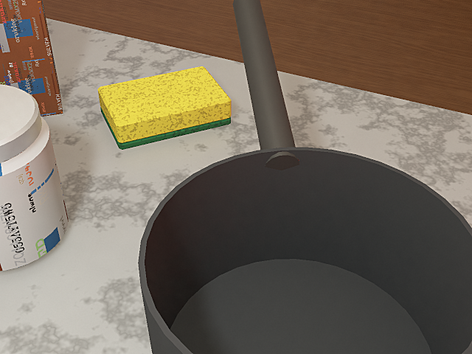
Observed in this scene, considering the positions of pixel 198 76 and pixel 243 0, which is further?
pixel 198 76

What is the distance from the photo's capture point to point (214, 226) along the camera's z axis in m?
0.375

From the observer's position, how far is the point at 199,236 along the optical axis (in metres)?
0.368

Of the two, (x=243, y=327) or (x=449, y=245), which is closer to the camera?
(x=449, y=245)

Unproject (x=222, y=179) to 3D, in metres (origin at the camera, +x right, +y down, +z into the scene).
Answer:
(-0.008, 0.002, 0.357)

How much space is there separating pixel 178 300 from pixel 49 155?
0.409ft

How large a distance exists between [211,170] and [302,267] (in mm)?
108

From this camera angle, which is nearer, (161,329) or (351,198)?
(161,329)

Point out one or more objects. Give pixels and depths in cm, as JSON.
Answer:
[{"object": "sponge", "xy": [164, 107], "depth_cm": 52.2}]

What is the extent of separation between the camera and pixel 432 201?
33.3 cm

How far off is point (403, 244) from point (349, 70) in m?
1.947

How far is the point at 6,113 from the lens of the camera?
37.5 cm

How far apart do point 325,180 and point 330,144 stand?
0.526 ft

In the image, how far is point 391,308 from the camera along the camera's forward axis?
38.4 cm

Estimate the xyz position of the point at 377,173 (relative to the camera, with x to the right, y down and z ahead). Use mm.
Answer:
(83, -2, 355)

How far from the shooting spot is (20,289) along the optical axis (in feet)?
1.304

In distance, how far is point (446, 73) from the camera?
7.310 feet

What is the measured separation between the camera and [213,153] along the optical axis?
516mm
